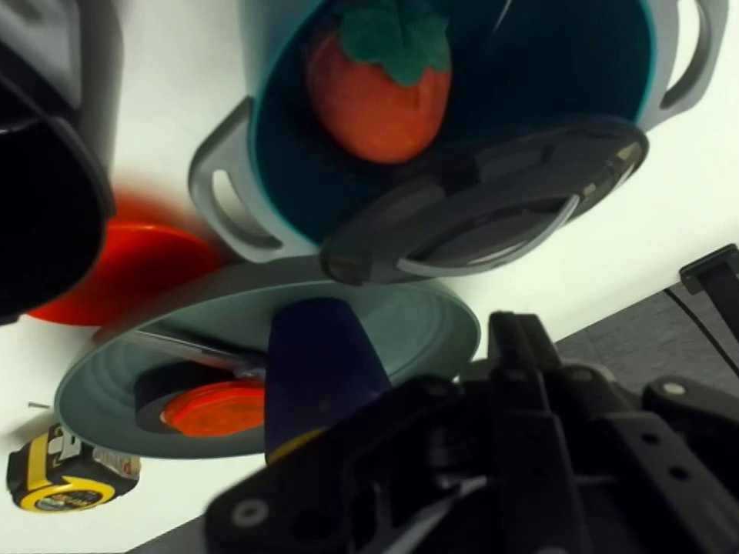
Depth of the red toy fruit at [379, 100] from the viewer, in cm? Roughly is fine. 18 cm.
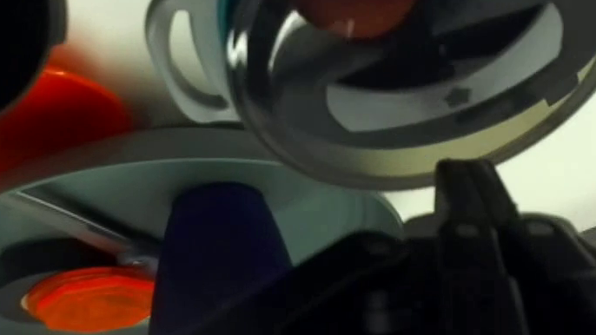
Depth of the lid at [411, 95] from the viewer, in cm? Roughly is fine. 17 cm.
